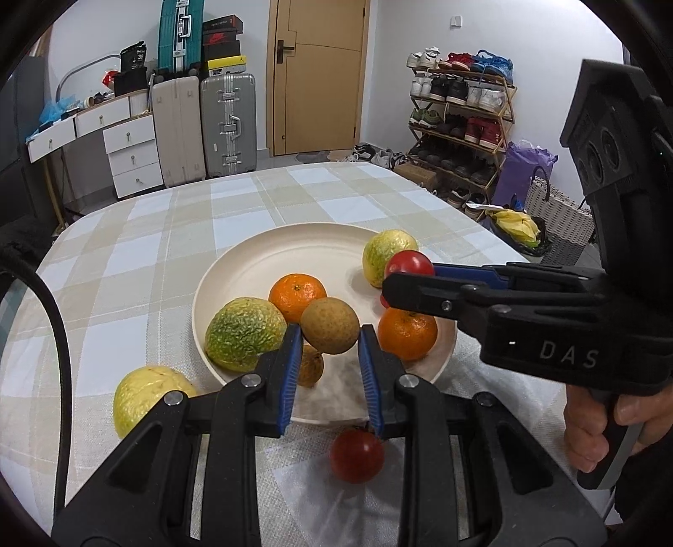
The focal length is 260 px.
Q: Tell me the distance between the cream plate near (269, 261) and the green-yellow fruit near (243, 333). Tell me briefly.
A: roughly 5.4 inches
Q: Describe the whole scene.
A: Two black grippers are at work over a table with a checked cloth, where fruit sits on and around a pale dish. One gripper holds a round brown item and the other, held by a hand on the right, has a red one. Behind the table are suitcases, a closed door and shelves of shoes.
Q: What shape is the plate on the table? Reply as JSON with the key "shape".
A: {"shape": "round"}
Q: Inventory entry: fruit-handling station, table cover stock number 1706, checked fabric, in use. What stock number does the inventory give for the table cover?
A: 1706
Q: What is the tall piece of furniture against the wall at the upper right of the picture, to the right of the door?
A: A shoe rack
